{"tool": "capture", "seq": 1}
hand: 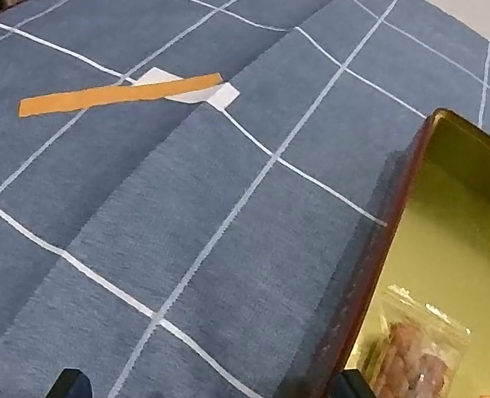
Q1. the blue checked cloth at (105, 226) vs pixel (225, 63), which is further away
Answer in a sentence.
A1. That's pixel (225, 63).

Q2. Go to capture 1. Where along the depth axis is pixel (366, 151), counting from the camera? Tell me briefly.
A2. Roughly 277 mm from the viewpoint.

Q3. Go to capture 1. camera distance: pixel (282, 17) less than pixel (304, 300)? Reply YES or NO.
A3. NO

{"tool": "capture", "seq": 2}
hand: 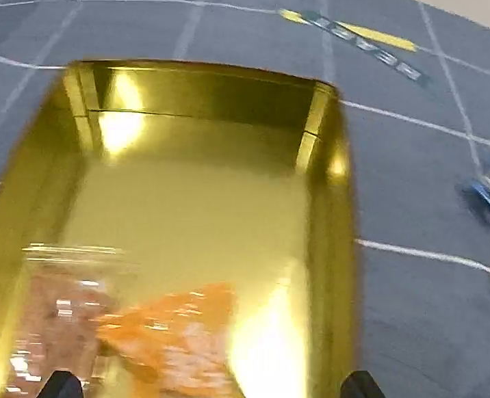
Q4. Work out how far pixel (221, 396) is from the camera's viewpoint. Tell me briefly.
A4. 164 mm, roughly.

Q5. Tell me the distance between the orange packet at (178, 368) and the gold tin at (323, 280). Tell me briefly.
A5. Straight line: 97 mm.

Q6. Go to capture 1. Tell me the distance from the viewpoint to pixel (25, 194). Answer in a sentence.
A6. Its depth is about 212 mm.

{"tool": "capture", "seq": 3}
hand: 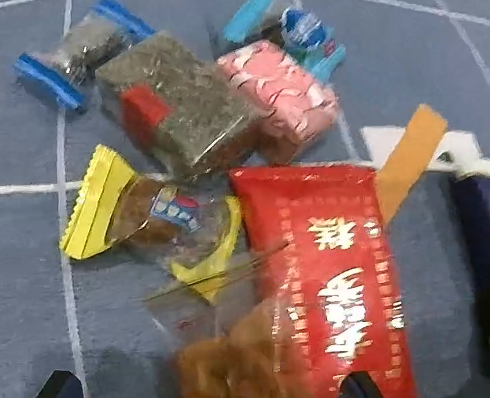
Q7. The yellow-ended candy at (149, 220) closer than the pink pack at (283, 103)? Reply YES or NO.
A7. YES

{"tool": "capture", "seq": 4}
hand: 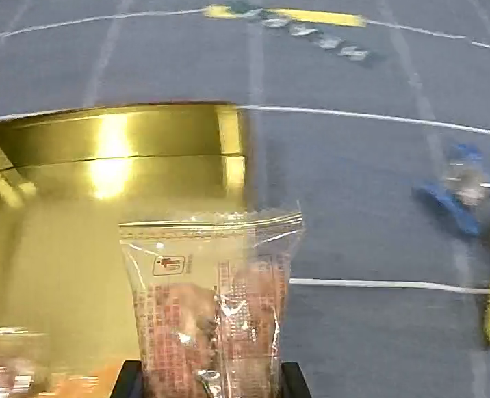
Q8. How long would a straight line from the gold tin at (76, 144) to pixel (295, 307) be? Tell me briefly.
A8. Straight line: 164 mm.

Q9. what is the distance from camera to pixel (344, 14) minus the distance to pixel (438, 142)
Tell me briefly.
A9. Roughly 82 mm.

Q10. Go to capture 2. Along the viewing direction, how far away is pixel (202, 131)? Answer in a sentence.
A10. The depth is 284 mm.

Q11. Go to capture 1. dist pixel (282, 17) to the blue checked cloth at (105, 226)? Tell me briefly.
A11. About 265 mm apart.

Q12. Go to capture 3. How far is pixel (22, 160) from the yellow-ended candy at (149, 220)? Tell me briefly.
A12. Straight line: 70 mm.

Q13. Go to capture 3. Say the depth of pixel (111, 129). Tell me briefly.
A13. About 169 mm from the camera.

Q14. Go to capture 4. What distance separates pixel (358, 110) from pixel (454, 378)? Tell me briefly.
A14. Looks like 188 mm.

